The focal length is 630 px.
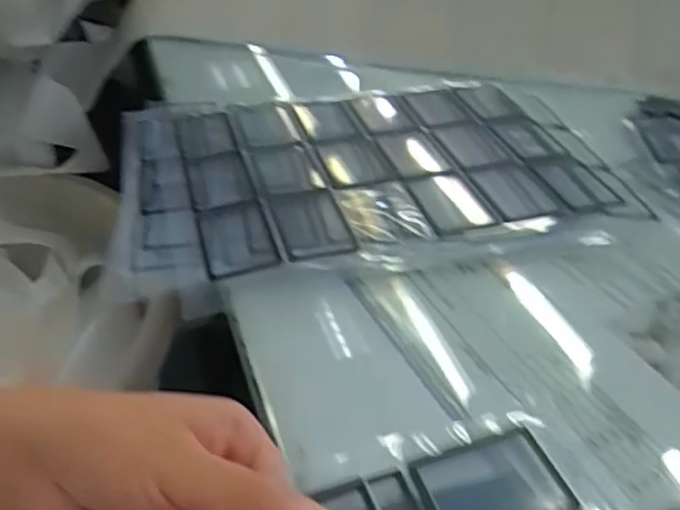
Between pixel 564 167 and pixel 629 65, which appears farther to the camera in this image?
pixel 629 65

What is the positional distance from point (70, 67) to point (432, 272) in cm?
70.4

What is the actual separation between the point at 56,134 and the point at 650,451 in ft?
2.604

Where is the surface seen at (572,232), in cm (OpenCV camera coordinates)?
(14.5, -1.4, 39.0)

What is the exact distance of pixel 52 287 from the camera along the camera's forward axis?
837 mm

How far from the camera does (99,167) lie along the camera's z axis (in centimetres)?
84.5

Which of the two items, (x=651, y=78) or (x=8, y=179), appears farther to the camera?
(x=8, y=179)

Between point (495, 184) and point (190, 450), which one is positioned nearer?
point (190, 450)

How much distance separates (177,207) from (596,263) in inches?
10.40

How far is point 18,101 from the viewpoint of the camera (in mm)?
817

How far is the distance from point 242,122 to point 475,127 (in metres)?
0.180

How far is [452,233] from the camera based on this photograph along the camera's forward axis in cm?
38.0

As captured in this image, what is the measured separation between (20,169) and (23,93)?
9.8 centimetres

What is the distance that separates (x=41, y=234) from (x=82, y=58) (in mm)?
242

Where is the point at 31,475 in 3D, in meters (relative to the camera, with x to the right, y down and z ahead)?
(-0.120, 0.086, 0.243)

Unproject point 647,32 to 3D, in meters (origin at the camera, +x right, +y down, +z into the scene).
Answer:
(0.278, -0.201, 0.566)

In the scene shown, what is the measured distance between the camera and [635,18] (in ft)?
1.843

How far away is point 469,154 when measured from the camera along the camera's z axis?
19.44 inches

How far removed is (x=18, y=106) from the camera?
820 mm

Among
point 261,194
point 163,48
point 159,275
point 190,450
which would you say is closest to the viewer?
point 190,450

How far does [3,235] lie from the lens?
845 mm

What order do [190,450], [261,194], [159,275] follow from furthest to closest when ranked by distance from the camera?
[261,194], [159,275], [190,450]

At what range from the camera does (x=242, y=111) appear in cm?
48.1
